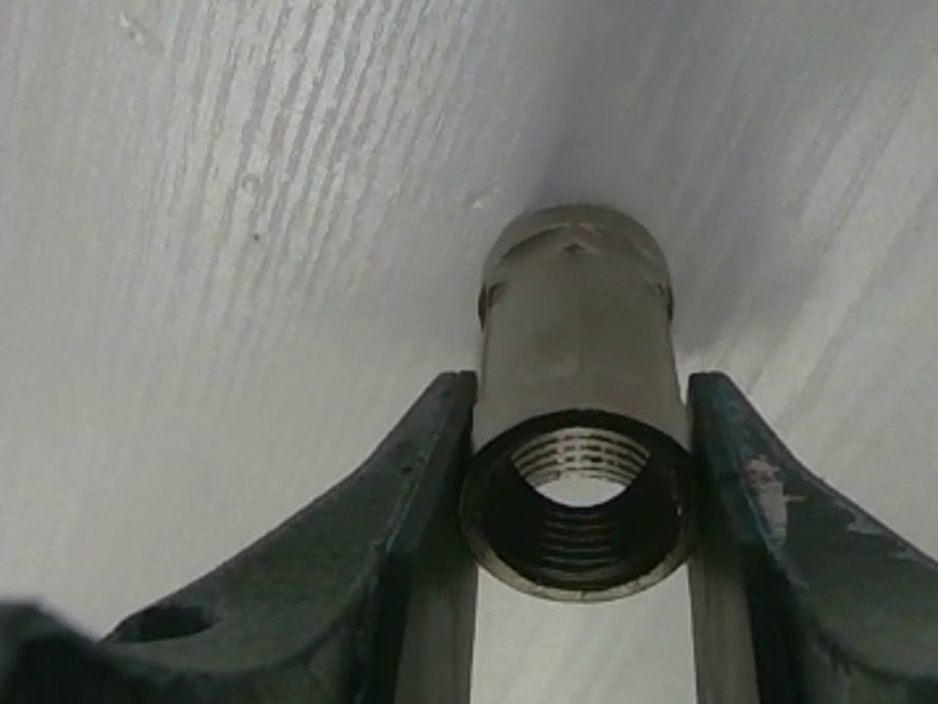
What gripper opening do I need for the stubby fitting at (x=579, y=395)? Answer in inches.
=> 0.9 in or so.
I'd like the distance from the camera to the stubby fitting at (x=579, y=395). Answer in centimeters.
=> Roughly 11.8 cm from the viewpoint.
